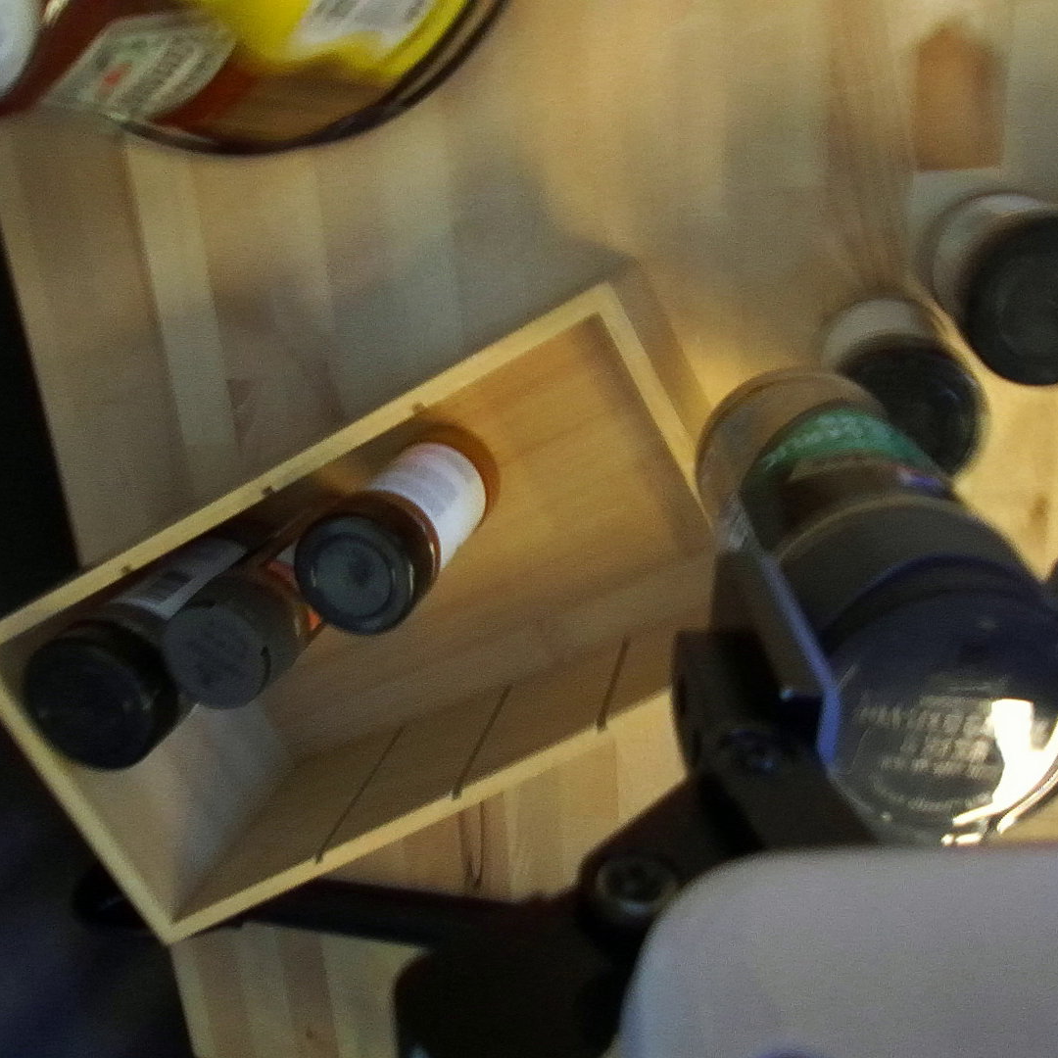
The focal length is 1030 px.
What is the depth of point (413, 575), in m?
0.337
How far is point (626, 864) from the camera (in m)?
0.106
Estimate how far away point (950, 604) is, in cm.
13.5
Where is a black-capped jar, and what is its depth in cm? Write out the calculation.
Pixel: (386, 538)
Endpoints: (365, 487), (438, 576)
Span in the image = √((438 - 365)² + (576 - 487)²) = 115 px
True span ≈ 3.9 cm
Distance = focal length × true span / span in the image = 1030 × 3.9 / 115 = 34.9 cm
